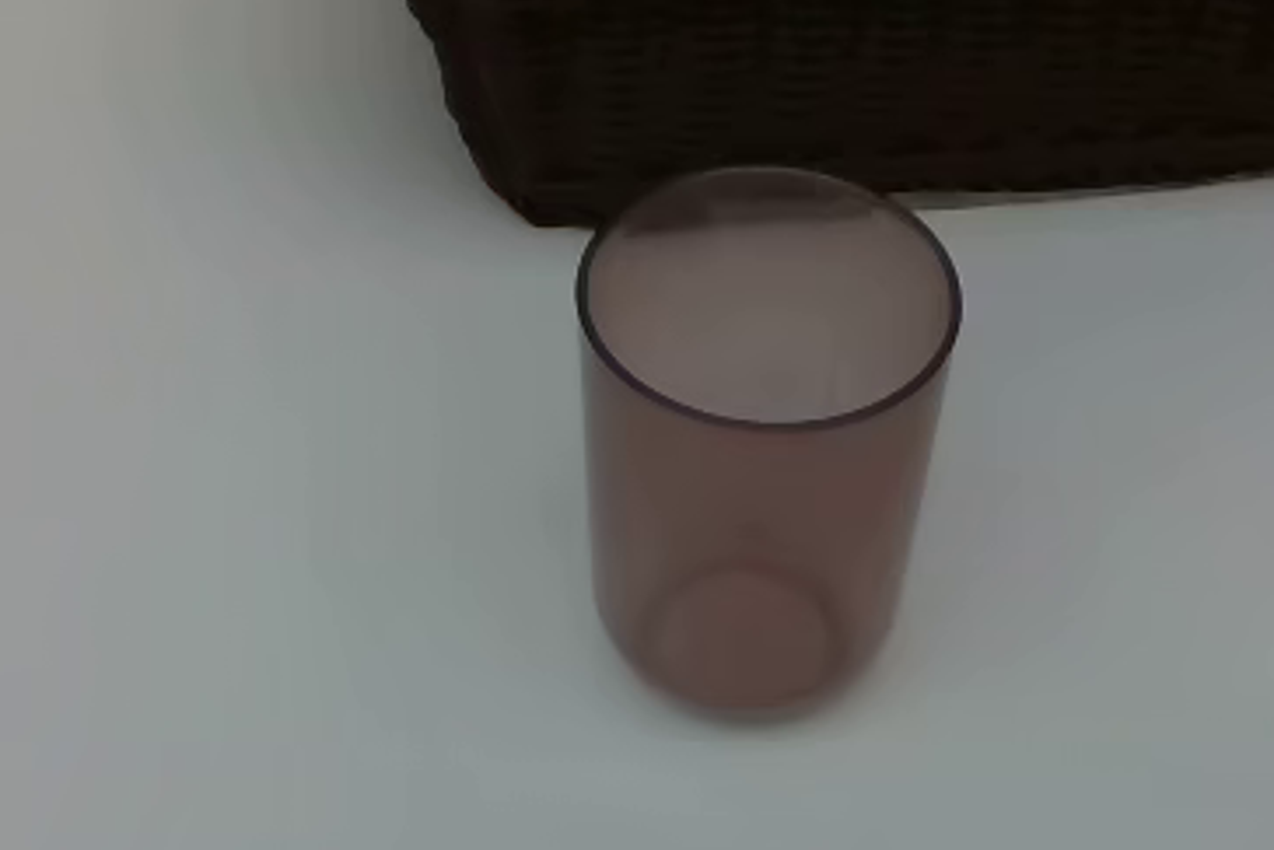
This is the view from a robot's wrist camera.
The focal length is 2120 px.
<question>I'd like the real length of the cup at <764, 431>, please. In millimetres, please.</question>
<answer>108 mm</answer>
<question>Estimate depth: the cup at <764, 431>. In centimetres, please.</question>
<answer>35.1 cm</answer>
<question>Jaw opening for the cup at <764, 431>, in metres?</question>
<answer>0.062 m</answer>
